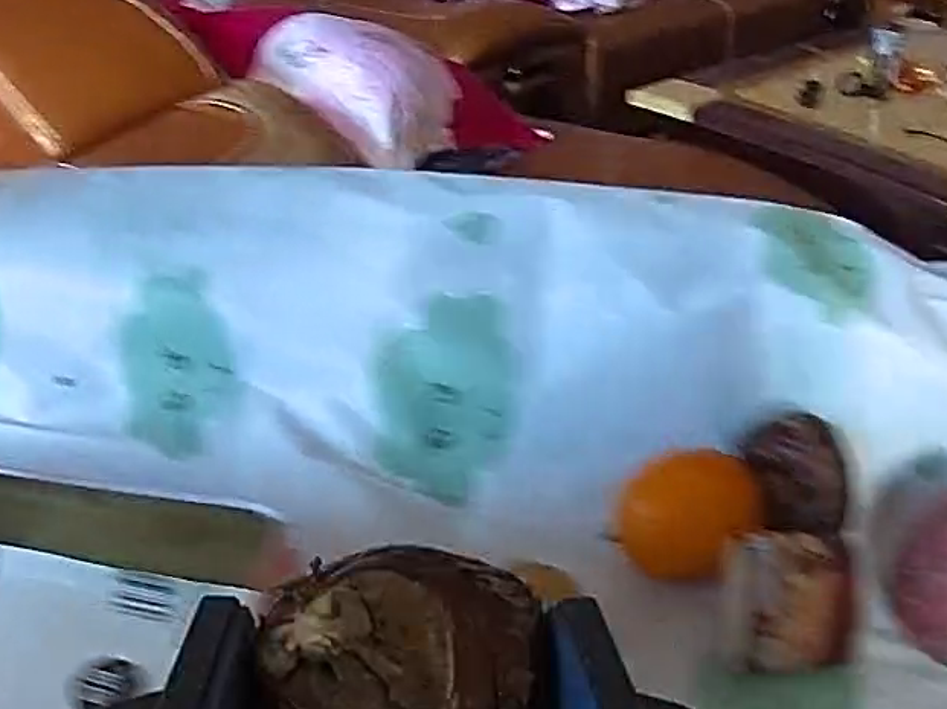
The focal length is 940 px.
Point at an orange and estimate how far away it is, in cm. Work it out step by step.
Location: (688, 499)
Opposite edges: (635, 564), (740, 459)
Size in pixels = √((740 − 635)² + (564 − 459)²) = 148 px
Real size ≈ 3.9 cm
Distance = focal length × real size / size in pixels = 940 × 3.9 / 148 = 24.8 cm
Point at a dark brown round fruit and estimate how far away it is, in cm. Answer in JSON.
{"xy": [400, 705], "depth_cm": 10.1}
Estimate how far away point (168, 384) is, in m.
0.31
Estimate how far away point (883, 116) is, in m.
1.47
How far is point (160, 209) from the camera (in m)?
0.32
